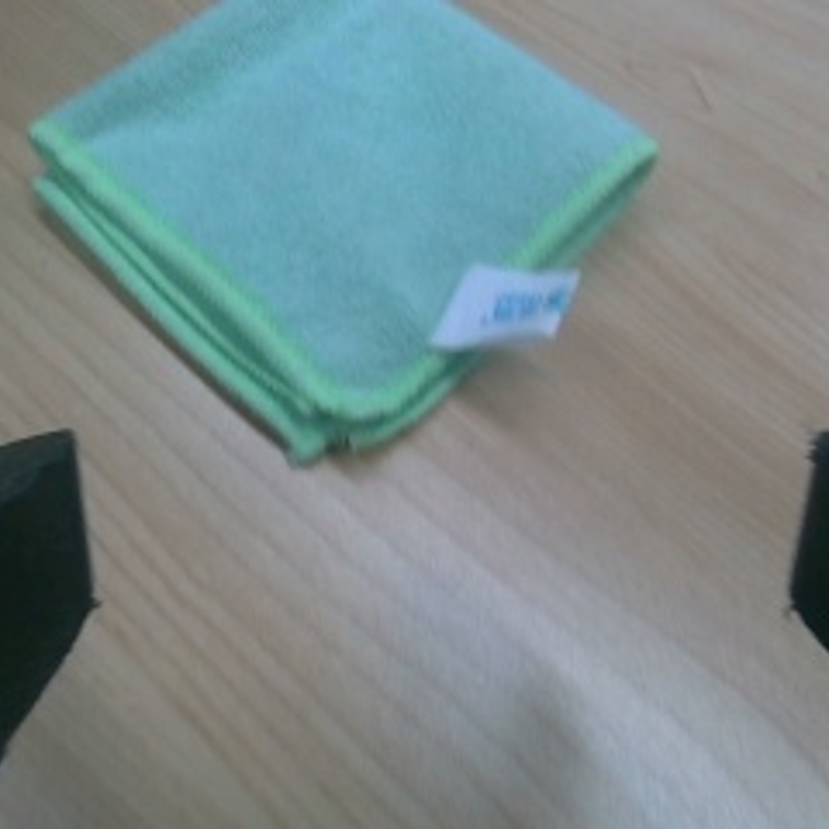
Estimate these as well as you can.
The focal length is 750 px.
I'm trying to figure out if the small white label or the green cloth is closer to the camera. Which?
The small white label

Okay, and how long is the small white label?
2.8 cm

